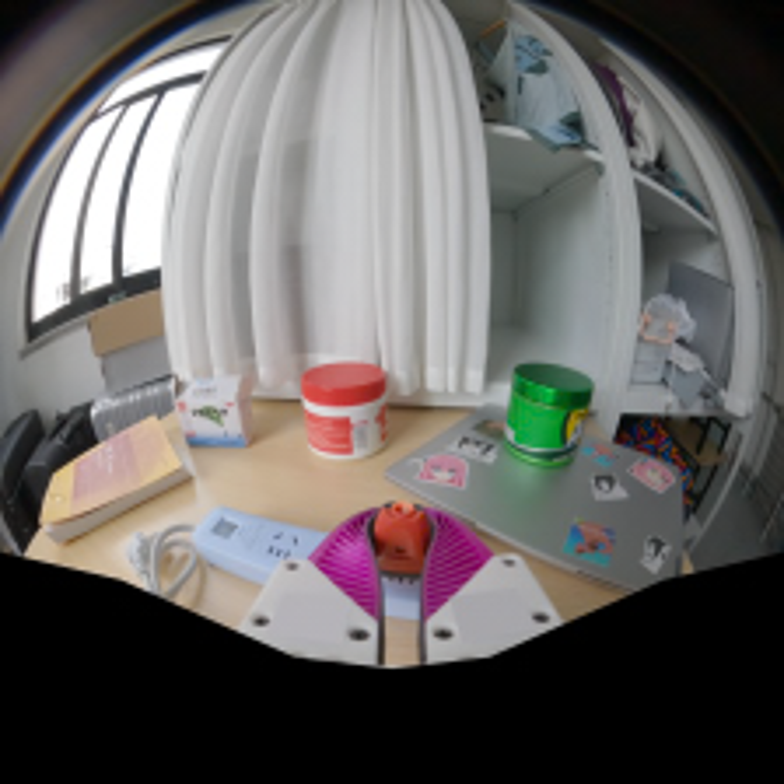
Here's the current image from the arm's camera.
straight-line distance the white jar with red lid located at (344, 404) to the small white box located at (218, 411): 17cm
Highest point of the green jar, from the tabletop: 10cm
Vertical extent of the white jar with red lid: 9cm
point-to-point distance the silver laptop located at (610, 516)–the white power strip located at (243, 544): 30cm
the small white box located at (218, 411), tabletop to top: 8cm
